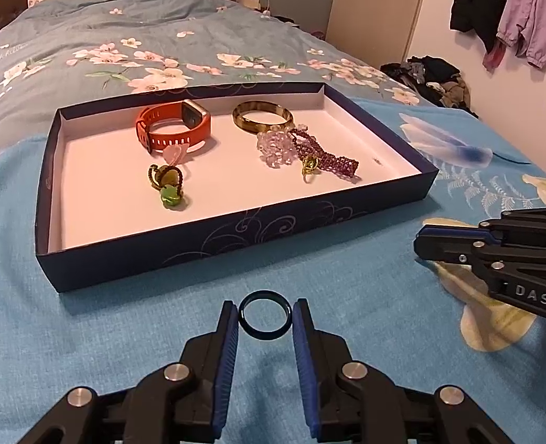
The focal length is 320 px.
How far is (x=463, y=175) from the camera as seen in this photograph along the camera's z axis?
32.5 cm

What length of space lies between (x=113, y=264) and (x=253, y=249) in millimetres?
84

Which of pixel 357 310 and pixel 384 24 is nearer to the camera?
pixel 357 310

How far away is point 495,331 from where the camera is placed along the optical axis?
6.90 inches

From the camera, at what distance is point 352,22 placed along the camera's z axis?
6.907 feet

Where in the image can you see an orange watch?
[175,128]

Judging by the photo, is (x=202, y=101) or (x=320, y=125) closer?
(x=202, y=101)

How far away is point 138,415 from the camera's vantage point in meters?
0.06

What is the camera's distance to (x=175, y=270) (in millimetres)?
177

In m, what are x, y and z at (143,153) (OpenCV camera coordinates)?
(-0.109, -0.058, 0.253)

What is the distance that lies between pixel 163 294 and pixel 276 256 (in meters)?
0.07

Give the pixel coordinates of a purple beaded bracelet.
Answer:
(324, 157)

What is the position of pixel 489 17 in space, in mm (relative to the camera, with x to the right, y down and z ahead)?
(1052, -988, 1055)

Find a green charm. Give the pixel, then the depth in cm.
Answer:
(170, 194), 20.9 cm

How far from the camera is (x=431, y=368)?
15.3 cm

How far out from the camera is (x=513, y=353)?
0.531 feet

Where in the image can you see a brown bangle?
[262,114]

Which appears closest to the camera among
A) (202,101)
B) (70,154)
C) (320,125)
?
(70,154)

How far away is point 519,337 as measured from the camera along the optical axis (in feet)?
0.56

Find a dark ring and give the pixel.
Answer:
(265, 315)

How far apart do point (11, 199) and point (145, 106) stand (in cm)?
15.4

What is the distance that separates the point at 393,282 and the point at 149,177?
184 millimetres

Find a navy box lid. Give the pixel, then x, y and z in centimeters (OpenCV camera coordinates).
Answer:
(206, 251), at (-3.8, 1.7, 18.4)
